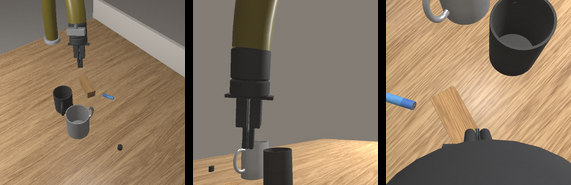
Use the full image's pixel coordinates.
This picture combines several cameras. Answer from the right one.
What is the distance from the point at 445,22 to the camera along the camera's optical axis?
0.309m

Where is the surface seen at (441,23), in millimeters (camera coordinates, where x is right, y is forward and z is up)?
(-66, 309, 122)

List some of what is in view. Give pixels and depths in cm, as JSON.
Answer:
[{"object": "block", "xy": [453, 114], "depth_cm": 23.8}, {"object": "battery", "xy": [399, 101], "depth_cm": 26.7}, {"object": "mug", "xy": [520, 32], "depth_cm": 28.5}]

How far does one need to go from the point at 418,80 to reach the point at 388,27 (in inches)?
4.71

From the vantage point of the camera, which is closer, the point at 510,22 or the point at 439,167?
the point at 439,167

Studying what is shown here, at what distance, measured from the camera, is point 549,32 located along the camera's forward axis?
209mm

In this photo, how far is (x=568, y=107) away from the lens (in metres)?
0.266

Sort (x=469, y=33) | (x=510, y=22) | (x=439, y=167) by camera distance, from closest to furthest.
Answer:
(x=439, y=167)
(x=510, y=22)
(x=469, y=33)

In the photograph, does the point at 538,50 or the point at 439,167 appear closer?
the point at 439,167

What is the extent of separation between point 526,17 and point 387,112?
0.255 meters

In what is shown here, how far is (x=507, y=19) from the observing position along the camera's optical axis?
25.0 centimetres

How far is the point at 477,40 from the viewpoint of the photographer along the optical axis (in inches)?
11.74

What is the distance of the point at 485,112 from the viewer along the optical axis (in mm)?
271

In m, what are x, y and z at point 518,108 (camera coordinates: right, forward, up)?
(0.061, 0.269, -0.025)

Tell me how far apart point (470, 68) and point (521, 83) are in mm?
85

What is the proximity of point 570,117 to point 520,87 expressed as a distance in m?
0.085

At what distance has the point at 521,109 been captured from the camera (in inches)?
10.58

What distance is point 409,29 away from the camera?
12.21 inches
